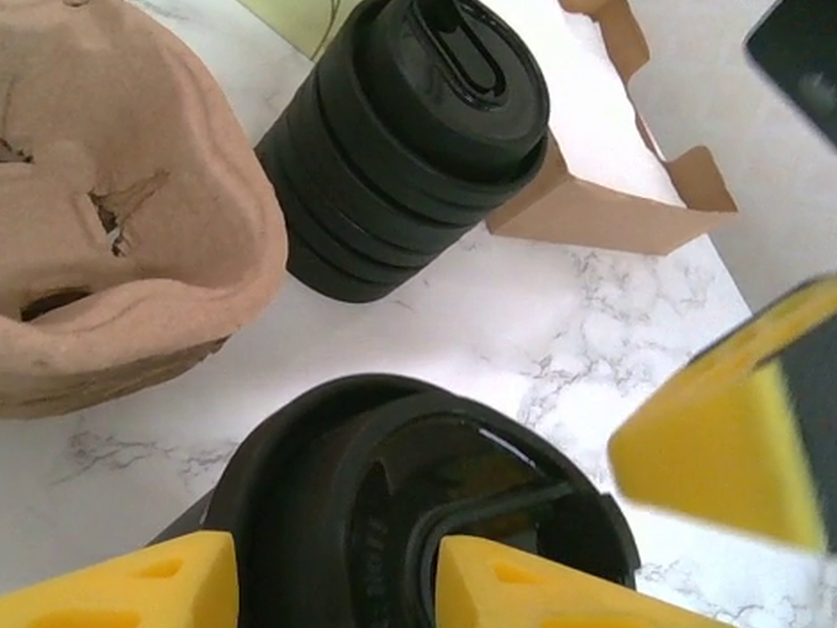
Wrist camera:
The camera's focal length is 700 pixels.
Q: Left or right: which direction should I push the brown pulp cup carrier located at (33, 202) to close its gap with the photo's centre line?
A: right
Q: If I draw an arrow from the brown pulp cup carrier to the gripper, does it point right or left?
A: right
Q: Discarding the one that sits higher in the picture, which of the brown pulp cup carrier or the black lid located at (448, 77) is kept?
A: the brown pulp cup carrier
